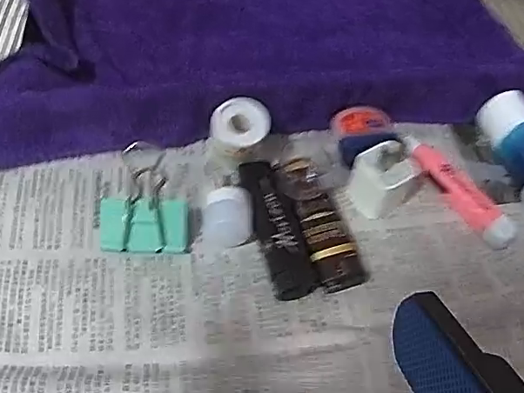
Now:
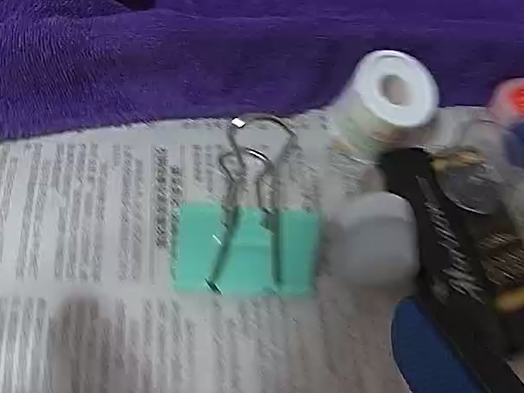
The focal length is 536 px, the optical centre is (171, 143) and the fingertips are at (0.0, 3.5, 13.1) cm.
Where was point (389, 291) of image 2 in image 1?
[237, 249]
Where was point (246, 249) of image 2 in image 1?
[142, 225]
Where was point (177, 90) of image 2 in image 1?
[107, 134]
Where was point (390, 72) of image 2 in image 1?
[238, 112]
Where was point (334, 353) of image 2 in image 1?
[199, 285]
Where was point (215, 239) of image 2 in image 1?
[123, 219]
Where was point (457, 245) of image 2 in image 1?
[285, 219]
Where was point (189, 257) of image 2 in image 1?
[108, 232]
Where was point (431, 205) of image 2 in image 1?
[269, 196]
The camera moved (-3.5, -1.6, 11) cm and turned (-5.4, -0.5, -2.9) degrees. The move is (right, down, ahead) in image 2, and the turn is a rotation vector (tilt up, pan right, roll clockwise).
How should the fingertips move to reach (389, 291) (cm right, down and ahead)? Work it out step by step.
In image 1: (237, 249)
Lens distortion: too large to triangulate
Estimated depth: about 15.3 cm
Right of the camera: about 6.8 cm
Down from the camera: about 4.6 cm
From the fingertips = (right, down, depth) - fingertips = (6.8, 4.6, 15.3) - (0.0, 3.5, 13.1) = (6.8, 1.1, 2.2) cm
Between the fingers? no
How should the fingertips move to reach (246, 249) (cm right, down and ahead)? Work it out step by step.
In image 1: (142, 225)
Lens distortion: small
Corrected for the turn = (142, 225) rotated by (5.4, 0.5, 2.9) degrees = (144, 172)
Shift in x = 144 - 246 = -102 px
Pixels from centre = 144 - 171 = -27 px
Depth = (focal length * move right - pixels from centre * move ahead) / shift = (536 * (-3.5) - (-27) * 11) / (-102) = (-1876 - (-297)) / (-102) = -1579 / (-102) = 15.5 cm
Right of the camera = (x - centre x) * depth / focal length = (246 - 171) * 15.5 / 536 = 2.2 cm
Down from the camera = (y - centre y) * depth / focal length = (249 - 143) * 15.5 / 536 = 3.1 cm
From the fingertips = (right, down, depth) - fingertips = (2.2, 3.1, 15.5) - (0.0, 3.5, 13.1) = (2.2, -0.4, 2.4) cm
Between the fingers? no
